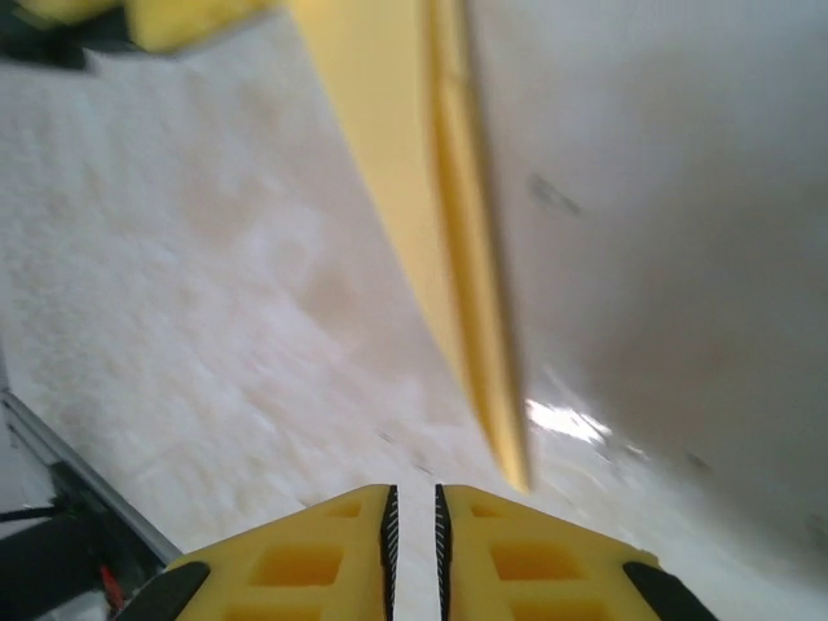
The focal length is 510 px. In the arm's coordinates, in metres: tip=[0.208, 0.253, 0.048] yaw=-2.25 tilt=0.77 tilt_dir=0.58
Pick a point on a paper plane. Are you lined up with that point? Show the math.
Paper plane: pixel (403, 155)
Going straight down, the gripper lands at: (521, 439)
Error right in the picture ≈ -0.036 m
Error up in the picture ≈ 0.066 m
Picture right, in the arm's axes = (cos(yaw), sin(yaw)) = (cos(-2.25), sin(-2.25)) = (-0.628, -0.778)
Picture up, in the arm's axes = (-sin(yaw), cos(yaw)) = (0.778, -0.628)
Move = error right × picture right + error up × picture up = -0.036 × (-0.628, -0.778) + 0.066 × (0.778, -0.628) = (0.074, -0.013) m
New position = tip + move = (0.208, 0.253) + (0.074, -0.013) = (0.282, 0.240) m
Distance to move = √(0.074² + (-0.013)²) = 0.075 m
Lined up (within 0.02 m)? 0.075 ≥ 0.02, so no
